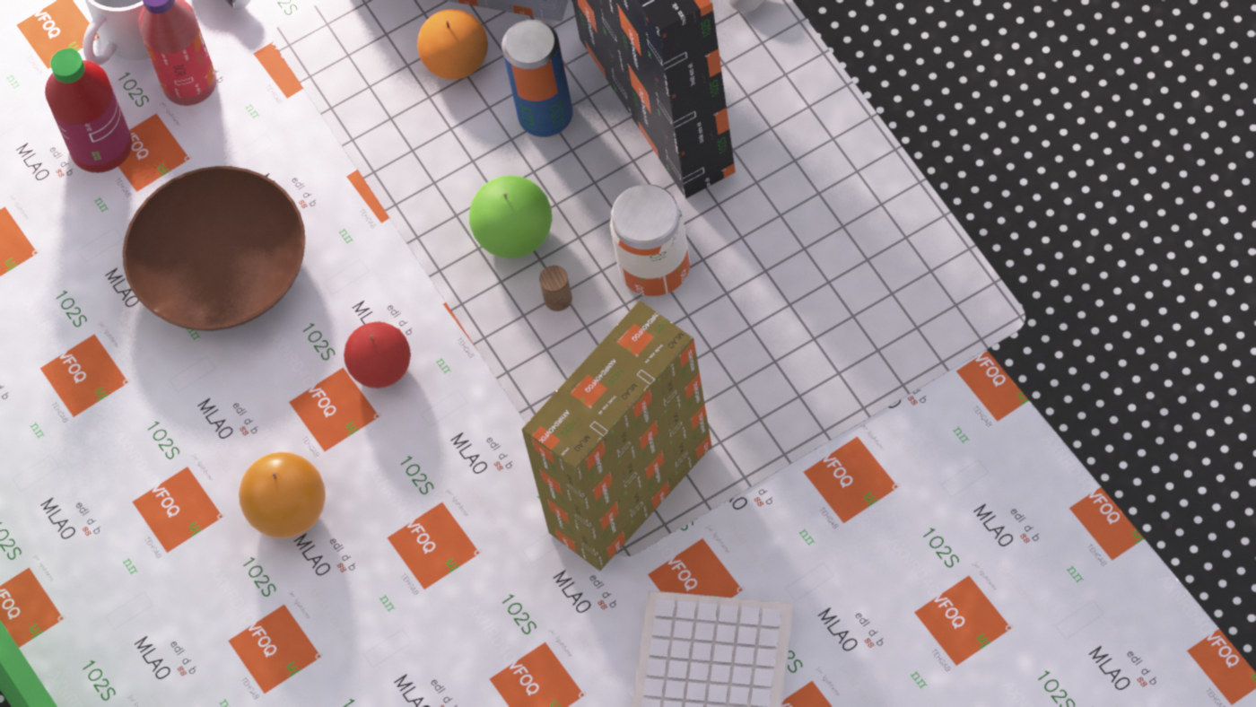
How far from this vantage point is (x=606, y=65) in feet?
12.318

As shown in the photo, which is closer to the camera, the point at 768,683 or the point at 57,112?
the point at 768,683

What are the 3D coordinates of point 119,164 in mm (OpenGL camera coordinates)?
(-486, 180, -3799)

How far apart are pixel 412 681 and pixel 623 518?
237 mm

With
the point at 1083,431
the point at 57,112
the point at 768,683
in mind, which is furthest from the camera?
the point at 1083,431

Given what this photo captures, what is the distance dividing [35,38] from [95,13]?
0.347 ft

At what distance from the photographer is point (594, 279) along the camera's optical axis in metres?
3.695

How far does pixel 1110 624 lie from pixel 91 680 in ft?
2.980

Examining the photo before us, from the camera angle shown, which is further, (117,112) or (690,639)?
(117,112)

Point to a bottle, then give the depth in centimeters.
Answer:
[87,112], 370.2 centimeters

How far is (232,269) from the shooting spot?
3.732m

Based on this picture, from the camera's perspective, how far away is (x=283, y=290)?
12.043 feet

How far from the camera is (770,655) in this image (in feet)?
11.455

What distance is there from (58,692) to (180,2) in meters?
0.659

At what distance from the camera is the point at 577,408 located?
11.131 feet

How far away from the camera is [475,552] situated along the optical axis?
3.581 meters

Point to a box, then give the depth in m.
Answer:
[666,80], 3.533 m

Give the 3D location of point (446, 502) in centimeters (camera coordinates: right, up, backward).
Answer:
(-16.5, -13.5, -360.6)

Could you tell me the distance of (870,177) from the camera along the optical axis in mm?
3717
